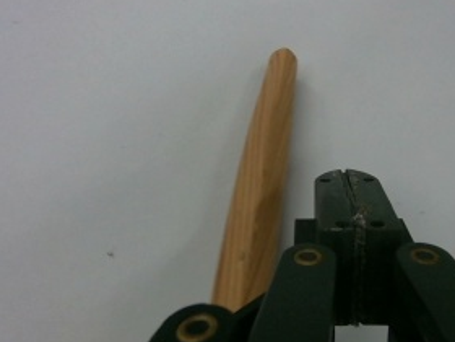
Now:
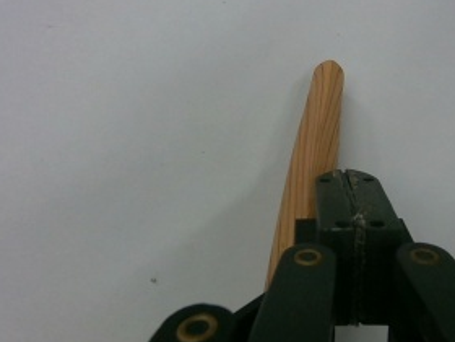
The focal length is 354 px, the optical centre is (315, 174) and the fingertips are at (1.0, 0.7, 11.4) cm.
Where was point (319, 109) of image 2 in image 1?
[270, 92]
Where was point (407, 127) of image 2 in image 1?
[355, 108]
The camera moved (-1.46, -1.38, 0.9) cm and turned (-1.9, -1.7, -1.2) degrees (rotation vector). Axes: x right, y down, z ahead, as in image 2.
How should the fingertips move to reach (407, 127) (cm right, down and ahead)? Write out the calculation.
In image 1: (355, 108)
Lens distortion: small
Corrected for the turn = (355, 108) rotated by (1.9, 1.7, 1.2) degrees = (367, 96)
Shift in x = 367 - 407 = -40 px
Pixels from centre = 367 - 315 = 52 px
Depth = (focal length × move right - pixels from centre × move ahead) / shift = (354 × (-1.46) - 52 × 0.9) / (-40) = (-516.84 - 46.8) / (-40) = -563.64 / (-40) = 14.1 cm
Right of the camera = (x - centre x) × depth / focal length = (407 - 315) × 14.1 / 354 = 3.7 cm
Down from the camera = (y - centre y) × depth / focal length = (127 - 174) × 14.1 / 354 = -1.9 cm
From the fingertips = (right, down, depth) - fingertips = (3.7, -1.9, 14.1) - (1.0, 0.7, 11.4) = (2.7, -2.6, 2.7) cm
Is that point where the fingertips would close? no
